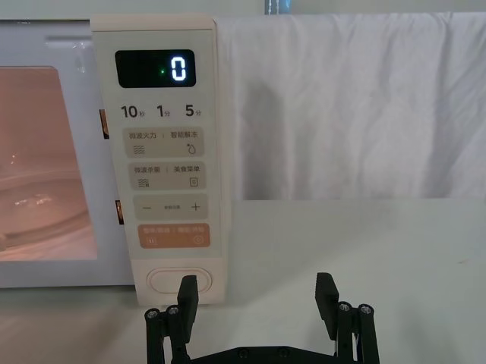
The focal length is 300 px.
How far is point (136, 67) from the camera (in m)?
0.200
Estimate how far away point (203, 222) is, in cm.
24.6
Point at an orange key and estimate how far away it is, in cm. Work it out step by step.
Location: (173, 237)
Edge pixels: (139, 236), (209, 235)
Size in pixels = √((209 − 139)² + (236 − 235)²) = 70 px
Real size ≈ 5.9 cm
Distance = focal length × real size / size in pixels = 300 × 5.9 / 70 = 25.3 cm
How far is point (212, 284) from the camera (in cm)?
27.1
